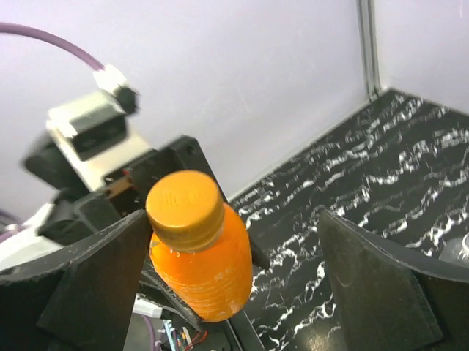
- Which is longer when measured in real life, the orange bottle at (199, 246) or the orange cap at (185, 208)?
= orange bottle
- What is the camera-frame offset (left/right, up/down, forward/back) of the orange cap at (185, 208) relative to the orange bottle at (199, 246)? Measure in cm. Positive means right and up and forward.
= [-0.6, 2.1, -0.9]
